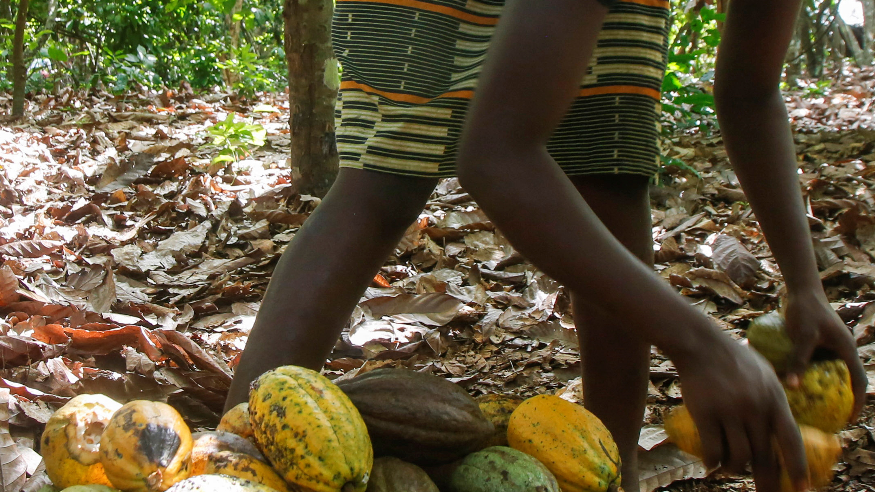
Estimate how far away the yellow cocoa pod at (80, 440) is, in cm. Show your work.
Edges: (80, 394), (79, 485)
Real size ≈ 10.7 cm
Size in pixels = √((80 − 79)² + (485 − 394)²) = 91 px
Focal length ≈ 1190 px
Depth = focal length × real size / size in pixels = 1190 × 10.7 / 91 = 139.9 cm
